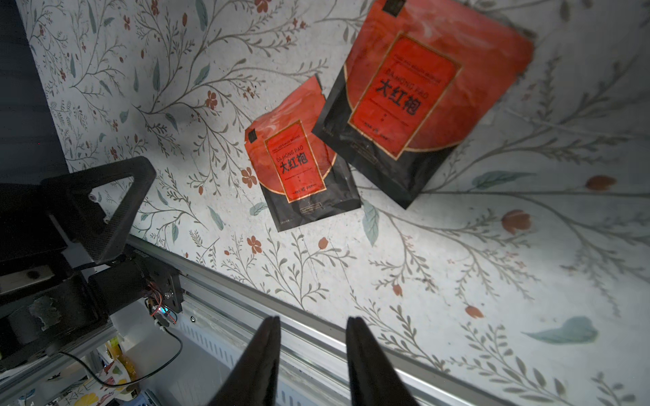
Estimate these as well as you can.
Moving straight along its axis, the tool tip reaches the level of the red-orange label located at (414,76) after 3in.
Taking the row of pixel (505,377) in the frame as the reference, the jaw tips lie above it.
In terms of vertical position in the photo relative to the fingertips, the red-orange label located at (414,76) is further up.
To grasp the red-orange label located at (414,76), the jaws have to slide right.
